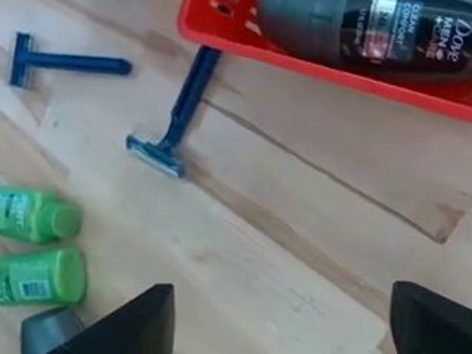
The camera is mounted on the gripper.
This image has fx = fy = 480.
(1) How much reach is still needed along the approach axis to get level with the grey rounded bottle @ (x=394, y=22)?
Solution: 10.7cm.
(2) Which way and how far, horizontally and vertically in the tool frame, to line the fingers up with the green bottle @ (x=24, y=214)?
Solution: 16.1cm to the left, 4.8cm down.
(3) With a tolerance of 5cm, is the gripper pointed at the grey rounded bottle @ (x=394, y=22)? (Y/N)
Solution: N.
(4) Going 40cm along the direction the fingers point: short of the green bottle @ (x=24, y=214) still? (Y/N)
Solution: N.
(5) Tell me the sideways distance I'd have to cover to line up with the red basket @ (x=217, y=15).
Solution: 2.5cm to the left.
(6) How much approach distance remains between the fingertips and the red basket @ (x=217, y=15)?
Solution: 15.0cm.
